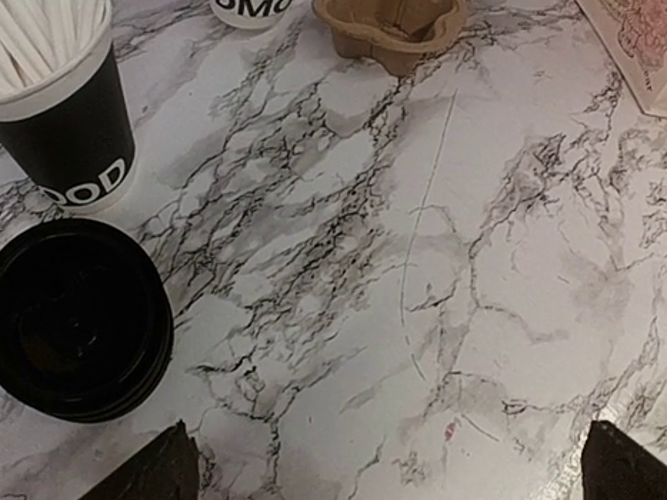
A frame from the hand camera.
(1) Suppose the picture is spun 180°: on which side of the marble does the black lid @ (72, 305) land, left or right?
Solution: right
(2) If the only one of the black lid and the brown cup carrier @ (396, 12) left unmoved is the one nearest the lens, is the brown cup carrier left unmoved?
Solution: no
(3) To stretch a string straight from the camera to one object, which needs the shorter string, the black lid or the brown cup carrier?
Solution: the black lid
(4) Reading this image like a line of Arabic text, which would you reach first, the brown cup carrier or the black lid?
Solution: the brown cup carrier
(5) To get the marble centred in the shot as soon as possible, should the camera turn right or left?
Solution: right
